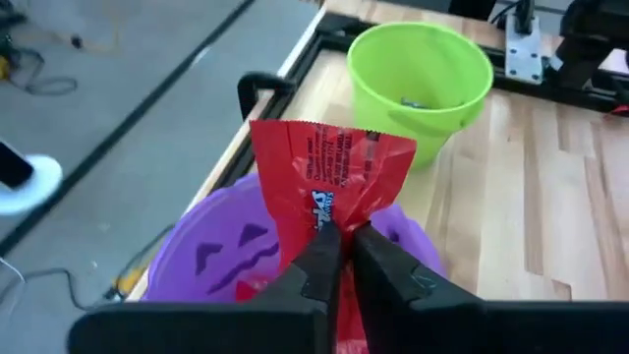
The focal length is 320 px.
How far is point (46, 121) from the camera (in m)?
1.608
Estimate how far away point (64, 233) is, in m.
1.254
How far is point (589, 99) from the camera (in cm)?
44.4
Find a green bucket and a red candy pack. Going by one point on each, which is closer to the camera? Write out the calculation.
Green bucket: at (418, 65), depth ≈ 39.7 cm
Red candy pack: at (332, 168), depth ≈ 9.9 cm
Comparison: 9.9 < 39.7
Closer: red candy pack
